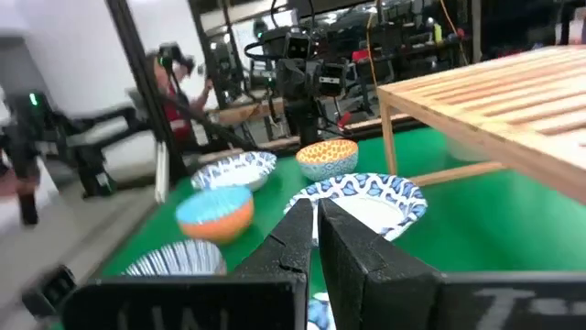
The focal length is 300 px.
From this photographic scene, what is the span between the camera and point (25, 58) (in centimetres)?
322.8

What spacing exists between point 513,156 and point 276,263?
0.546ft

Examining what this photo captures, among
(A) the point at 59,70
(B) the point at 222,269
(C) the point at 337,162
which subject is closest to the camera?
(B) the point at 222,269

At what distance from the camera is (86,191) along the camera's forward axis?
0.81 m

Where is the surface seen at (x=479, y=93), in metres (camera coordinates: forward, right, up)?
(0.273, 0.172, 0.067)

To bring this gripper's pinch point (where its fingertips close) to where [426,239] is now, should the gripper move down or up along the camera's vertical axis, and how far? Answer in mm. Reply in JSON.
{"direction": "down", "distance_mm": 69}

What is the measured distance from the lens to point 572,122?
170mm

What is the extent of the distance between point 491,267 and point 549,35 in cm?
517.0

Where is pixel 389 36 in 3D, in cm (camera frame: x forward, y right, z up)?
(383.1, 125.0, 167.5)

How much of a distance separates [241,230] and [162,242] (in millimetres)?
152

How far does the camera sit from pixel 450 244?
13.38 inches

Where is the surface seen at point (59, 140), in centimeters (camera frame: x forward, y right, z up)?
(77.6, -61.3, 6.7)

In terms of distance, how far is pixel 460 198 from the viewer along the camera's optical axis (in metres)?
0.42

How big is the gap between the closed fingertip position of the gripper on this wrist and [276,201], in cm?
43.5

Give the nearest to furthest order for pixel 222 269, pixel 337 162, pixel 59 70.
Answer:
pixel 222 269 → pixel 337 162 → pixel 59 70

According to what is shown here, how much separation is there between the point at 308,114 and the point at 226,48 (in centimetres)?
333.7

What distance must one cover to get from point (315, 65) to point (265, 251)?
21.07 inches

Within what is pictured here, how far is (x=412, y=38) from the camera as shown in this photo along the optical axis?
392.0 centimetres

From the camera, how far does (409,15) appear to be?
3.92 metres

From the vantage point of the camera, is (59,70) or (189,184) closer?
(189,184)

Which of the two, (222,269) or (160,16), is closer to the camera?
(222,269)

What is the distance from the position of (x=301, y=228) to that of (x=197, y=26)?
4.05 m

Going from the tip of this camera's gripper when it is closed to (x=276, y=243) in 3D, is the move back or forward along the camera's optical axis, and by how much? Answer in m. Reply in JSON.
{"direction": "back", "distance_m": 0.038}

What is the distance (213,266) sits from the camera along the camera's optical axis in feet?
1.09

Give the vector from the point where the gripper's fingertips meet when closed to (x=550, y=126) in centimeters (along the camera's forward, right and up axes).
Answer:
(6.3, 14.0, 4.1)

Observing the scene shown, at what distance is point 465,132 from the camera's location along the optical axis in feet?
0.70
